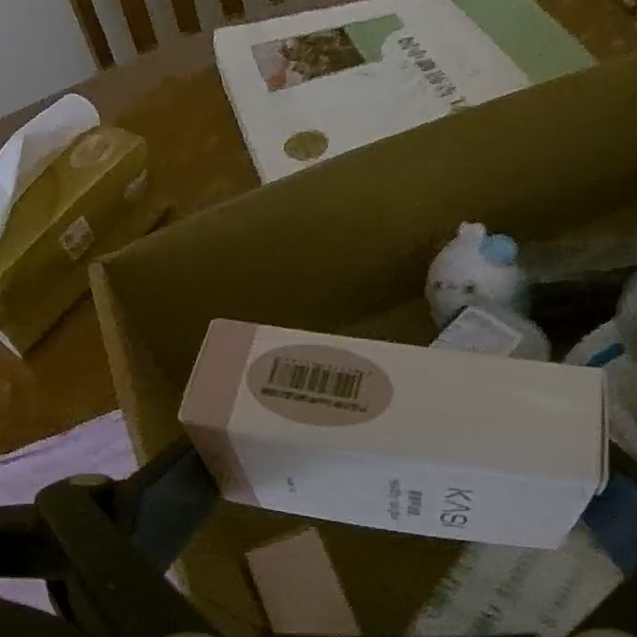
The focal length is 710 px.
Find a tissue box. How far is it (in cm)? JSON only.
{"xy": [91, 200], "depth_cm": 35.2}
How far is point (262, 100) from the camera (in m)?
0.435
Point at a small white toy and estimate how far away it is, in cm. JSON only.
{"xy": [476, 268], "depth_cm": 29.8}
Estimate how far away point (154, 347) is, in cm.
28.1
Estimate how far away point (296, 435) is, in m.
0.123
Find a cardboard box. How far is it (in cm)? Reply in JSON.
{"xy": [417, 440], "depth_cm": 12.3}
